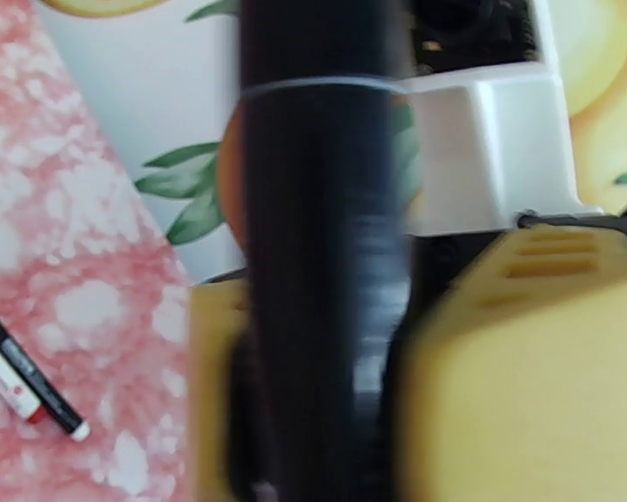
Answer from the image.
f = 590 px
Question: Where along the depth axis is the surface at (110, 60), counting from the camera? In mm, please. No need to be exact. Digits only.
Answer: 634

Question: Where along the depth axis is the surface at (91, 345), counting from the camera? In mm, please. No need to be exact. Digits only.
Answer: 427

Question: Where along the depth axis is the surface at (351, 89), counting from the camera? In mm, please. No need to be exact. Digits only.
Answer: 43

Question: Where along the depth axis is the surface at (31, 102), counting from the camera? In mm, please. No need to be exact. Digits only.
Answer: 507

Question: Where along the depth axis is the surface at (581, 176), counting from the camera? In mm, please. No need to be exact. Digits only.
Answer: 569

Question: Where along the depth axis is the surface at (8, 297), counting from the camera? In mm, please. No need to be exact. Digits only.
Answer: 371

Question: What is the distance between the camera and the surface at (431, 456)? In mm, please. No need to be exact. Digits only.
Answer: 43

